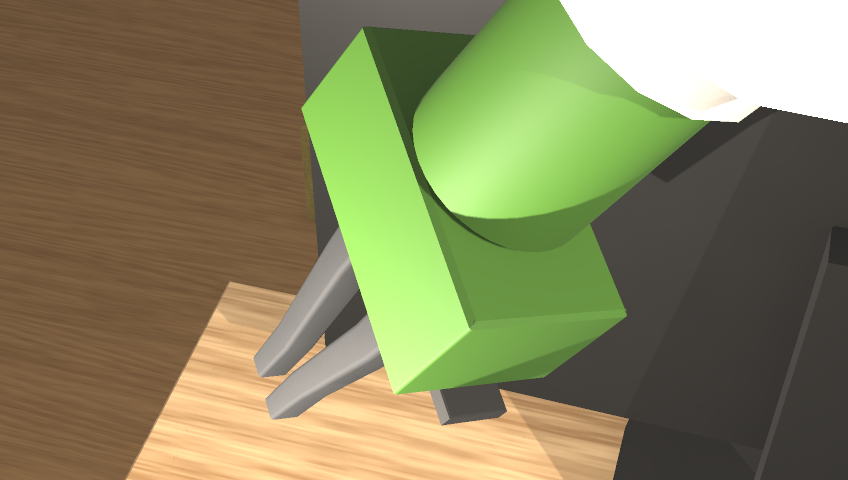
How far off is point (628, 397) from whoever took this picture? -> Around 76.2 centimeters.
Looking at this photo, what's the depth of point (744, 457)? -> Around 86.3 centimeters.
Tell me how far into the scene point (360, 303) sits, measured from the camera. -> Around 77.4 centimeters.
